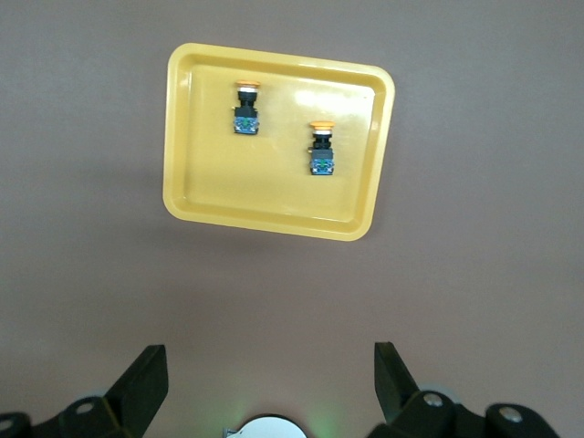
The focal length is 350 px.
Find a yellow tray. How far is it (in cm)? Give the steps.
Position in the image: (274, 196)
Opposite edges: (165, 128), (383, 156)
Apparent size = sqrt((383 - 165)^2 + (156 - 128)^2) = 220 px
True size ≈ 33.3 cm
Depth = focal length * true size / apparent size = 350 * 33.3 / 220 = 53.0 cm
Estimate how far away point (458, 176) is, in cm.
55.8
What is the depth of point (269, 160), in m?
0.566
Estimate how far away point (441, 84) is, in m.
0.527
